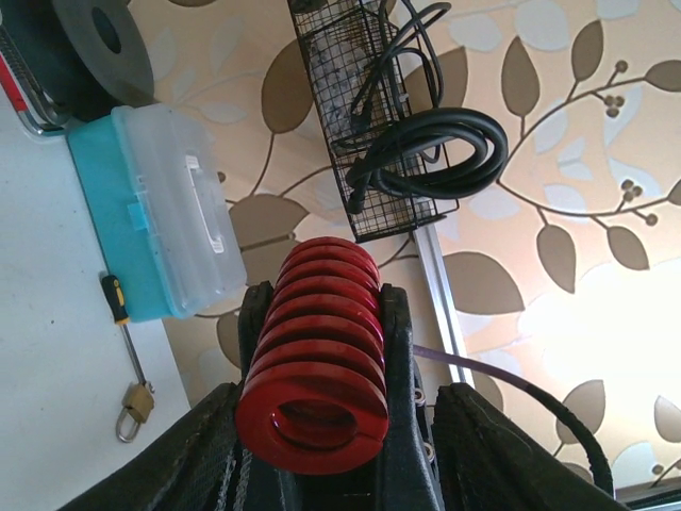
width of the large red spring? [metres] 0.028
Which object is longer along its longest side, the rectangular storage case or the large red spring? rectangular storage case
If you stretched a string from the large red spring at (313, 409) straight to the rectangular storage case at (150, 181), how long would it be? [metres] 0.486
